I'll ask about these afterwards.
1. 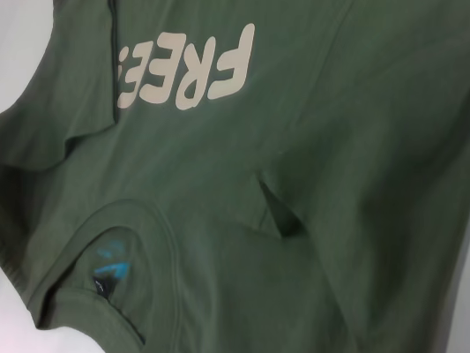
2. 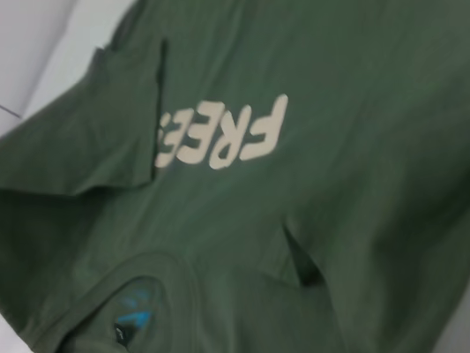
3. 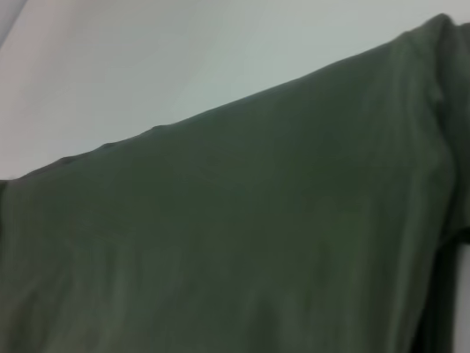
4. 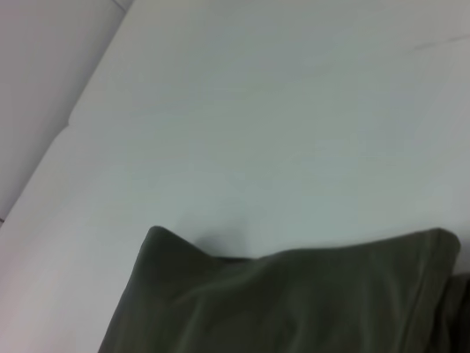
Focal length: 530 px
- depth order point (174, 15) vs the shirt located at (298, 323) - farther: point (174, 15)
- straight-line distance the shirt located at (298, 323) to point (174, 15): 56.4 cm
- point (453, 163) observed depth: 30.1 cm
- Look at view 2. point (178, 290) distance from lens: 35.8 cm
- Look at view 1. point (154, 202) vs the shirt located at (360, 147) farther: point (154, 202)
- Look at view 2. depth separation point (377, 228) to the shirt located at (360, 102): 5.2 cm
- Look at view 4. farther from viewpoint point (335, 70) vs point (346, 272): point (335, 70)
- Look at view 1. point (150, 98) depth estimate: 40.3 cm
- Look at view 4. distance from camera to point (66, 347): 46.7 cm
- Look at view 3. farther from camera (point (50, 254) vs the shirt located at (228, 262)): point (50, 254)
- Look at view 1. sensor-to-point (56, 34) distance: 56.3 cm
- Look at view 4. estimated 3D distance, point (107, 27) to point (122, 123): 30.0 cm
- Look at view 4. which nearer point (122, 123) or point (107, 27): point (122, 123)
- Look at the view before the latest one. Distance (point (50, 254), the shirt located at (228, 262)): 21.0 cm
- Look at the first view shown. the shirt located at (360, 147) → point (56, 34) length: 42.3 cm
